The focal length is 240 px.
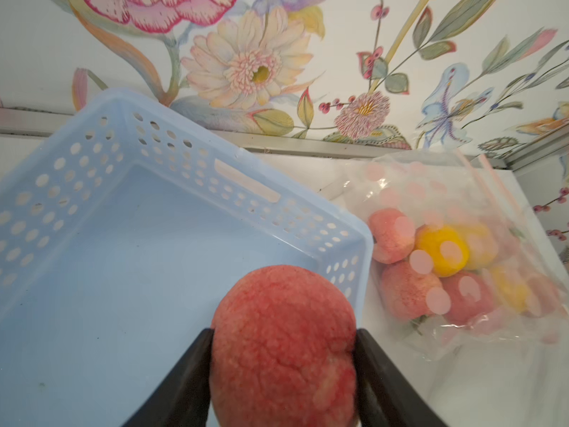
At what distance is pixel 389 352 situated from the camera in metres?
0.274

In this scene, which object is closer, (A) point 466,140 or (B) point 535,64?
(B) point 535,64

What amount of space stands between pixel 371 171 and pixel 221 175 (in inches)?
7.46

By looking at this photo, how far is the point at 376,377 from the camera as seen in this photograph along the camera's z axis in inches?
2.86

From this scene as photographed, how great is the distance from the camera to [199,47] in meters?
0.237

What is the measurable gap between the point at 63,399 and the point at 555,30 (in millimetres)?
621

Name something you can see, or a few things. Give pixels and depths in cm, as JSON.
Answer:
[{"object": "desk", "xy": [500, 388], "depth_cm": 30.7}, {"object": "blue basket", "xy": [58, 295], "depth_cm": 19.2}]

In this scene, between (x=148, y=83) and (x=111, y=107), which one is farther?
(x=148, y=83)

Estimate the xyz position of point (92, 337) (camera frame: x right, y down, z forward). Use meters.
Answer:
(-0.152, 0.092, 0.191)

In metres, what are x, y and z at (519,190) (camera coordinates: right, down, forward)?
(0.505, -0.047, 0.510)

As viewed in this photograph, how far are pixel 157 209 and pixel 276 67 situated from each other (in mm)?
197

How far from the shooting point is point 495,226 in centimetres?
32.4

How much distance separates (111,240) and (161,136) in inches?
3.94

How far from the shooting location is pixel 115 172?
22.9 centimetres

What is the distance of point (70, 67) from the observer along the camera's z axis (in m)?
0.227

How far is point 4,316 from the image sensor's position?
0.177 m

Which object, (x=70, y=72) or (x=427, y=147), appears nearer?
(x=70, y=72)

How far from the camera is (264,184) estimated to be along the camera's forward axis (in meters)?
0.216
